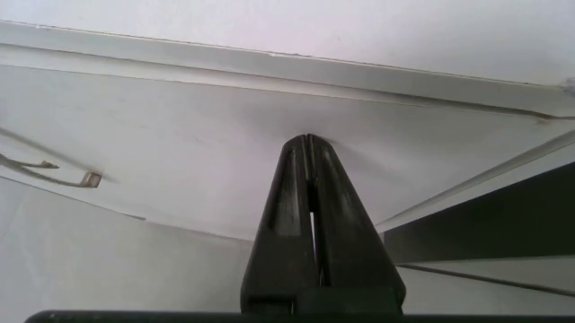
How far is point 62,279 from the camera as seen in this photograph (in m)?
0.762

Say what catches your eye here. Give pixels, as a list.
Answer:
- black panel (504,220)
- thin metal handle (40,165)
- white cabinet door (180,126)

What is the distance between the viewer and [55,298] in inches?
29.09

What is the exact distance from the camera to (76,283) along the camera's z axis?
0.748m

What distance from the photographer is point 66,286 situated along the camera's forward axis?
755 mm

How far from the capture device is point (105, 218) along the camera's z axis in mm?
795

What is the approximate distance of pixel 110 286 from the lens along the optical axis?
0.736 meters
